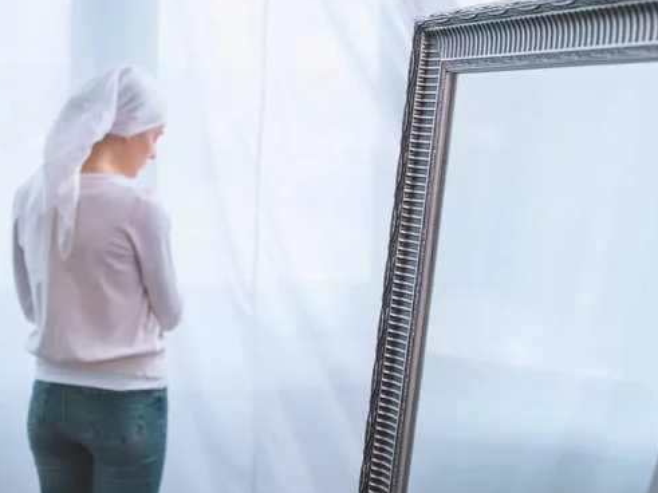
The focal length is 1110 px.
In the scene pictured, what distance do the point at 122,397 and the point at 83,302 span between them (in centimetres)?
19

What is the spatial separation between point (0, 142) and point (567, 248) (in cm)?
146

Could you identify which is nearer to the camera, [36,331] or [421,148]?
[421,148]

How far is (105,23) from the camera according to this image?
2382 mm

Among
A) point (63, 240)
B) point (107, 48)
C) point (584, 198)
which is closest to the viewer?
point (584, 198)

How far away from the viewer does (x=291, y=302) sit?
2.47 m

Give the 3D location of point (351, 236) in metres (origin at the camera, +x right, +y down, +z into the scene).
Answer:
(0.05, -0.02, 2.48)

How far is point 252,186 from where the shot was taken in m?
2.45

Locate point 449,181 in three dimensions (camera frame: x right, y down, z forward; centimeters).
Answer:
(16, -9, 145)

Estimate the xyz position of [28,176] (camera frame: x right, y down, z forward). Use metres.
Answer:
(-0.64, -0.15, 2.38)

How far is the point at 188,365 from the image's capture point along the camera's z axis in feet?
8.14

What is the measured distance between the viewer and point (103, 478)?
213cm

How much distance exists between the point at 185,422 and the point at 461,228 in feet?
4.08

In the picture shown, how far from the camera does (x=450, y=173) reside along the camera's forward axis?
4.77 feet

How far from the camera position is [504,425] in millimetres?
1416

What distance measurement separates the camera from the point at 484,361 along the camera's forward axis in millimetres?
1425

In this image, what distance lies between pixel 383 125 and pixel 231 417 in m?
0.74

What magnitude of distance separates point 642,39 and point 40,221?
1.25m

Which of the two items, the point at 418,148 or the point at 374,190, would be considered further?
the point at 374,190

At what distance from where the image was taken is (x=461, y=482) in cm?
144

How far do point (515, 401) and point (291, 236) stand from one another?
1132mm

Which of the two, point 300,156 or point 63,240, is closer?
point 63,240

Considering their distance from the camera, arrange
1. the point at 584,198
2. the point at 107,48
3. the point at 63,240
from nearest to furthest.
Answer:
the point at 584,198 → the point at 63,240 → the point at 107,48
